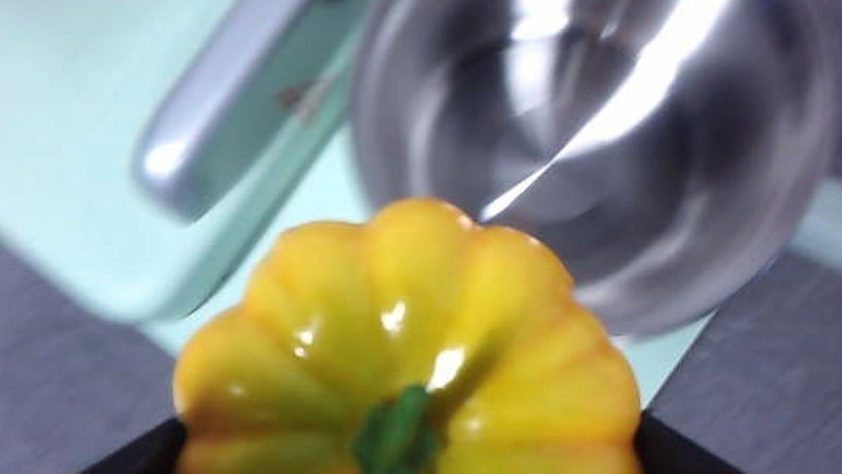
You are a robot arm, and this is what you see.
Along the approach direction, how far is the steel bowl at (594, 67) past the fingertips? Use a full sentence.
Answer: Moving straight along its axis, the tool tip reaches the level of the steel bowl at (594, 67) after 188 millimeters.
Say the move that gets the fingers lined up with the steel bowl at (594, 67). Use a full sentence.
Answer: Lining the jaws up with the steel bowl at (594, 67) requires a translation of 74 millimeters right and 43 millimeters up.
